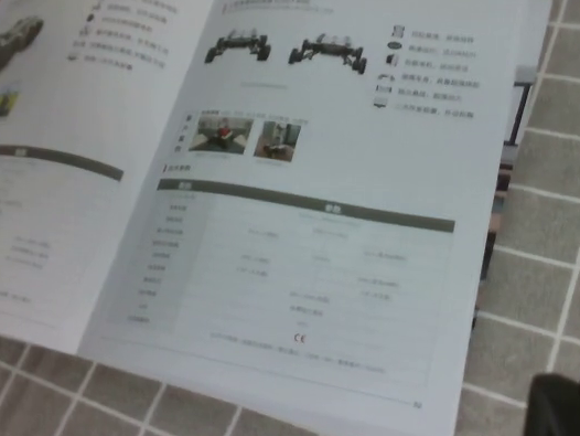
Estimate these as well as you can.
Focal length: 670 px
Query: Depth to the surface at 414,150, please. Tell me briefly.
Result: Around 38.8 cm.
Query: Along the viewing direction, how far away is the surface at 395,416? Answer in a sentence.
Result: The surface at 395,416 sits about 32.7 cm away.
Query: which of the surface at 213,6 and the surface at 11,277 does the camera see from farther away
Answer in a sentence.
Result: The surface at 213,6 is further away.
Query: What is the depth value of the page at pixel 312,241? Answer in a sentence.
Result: The page at pixel 312,241 sits about 37.3 cm away.
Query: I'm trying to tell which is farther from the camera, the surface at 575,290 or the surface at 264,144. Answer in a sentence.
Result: The surface at 264,144 is more distant.
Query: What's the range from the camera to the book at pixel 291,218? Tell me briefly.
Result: 37.7 cm or so.
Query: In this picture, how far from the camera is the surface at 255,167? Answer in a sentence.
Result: That's 39.2 cm.
